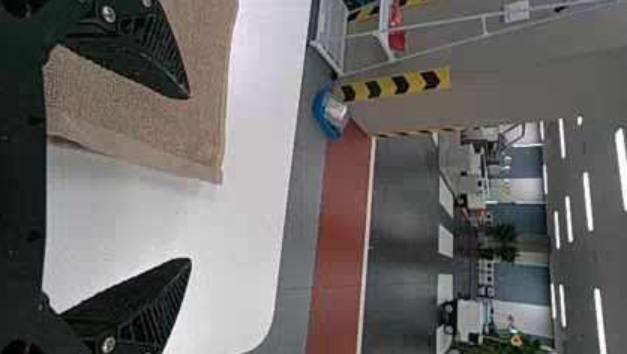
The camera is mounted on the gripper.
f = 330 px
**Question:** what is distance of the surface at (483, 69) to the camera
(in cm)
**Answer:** 186.1 cm.

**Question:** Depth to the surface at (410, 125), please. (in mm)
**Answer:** 2631 mm.

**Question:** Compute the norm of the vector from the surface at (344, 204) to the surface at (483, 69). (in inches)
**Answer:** 52.8 in.

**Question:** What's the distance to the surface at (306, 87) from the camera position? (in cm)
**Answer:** 207.1 cm.

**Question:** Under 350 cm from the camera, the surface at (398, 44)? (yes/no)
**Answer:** Yes.

